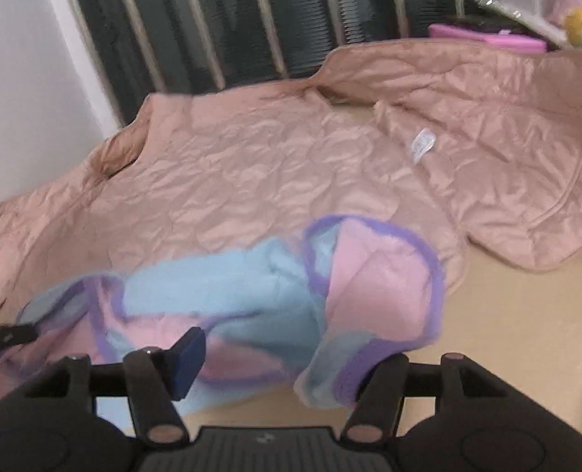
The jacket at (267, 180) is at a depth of 40 centimetres.
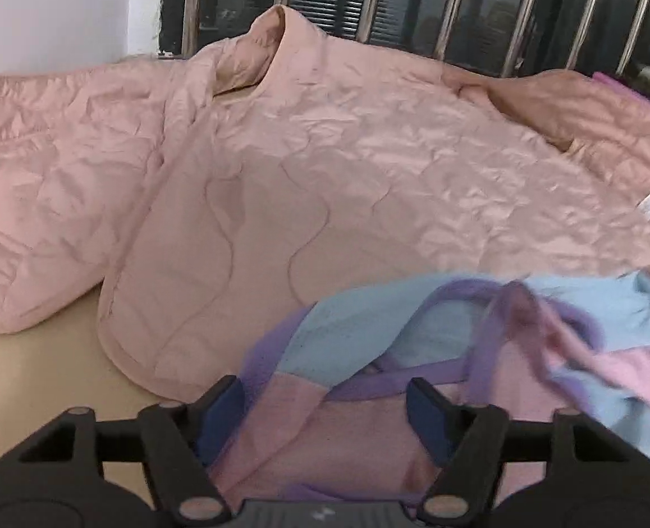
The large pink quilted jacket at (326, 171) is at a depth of 32 centimetres.
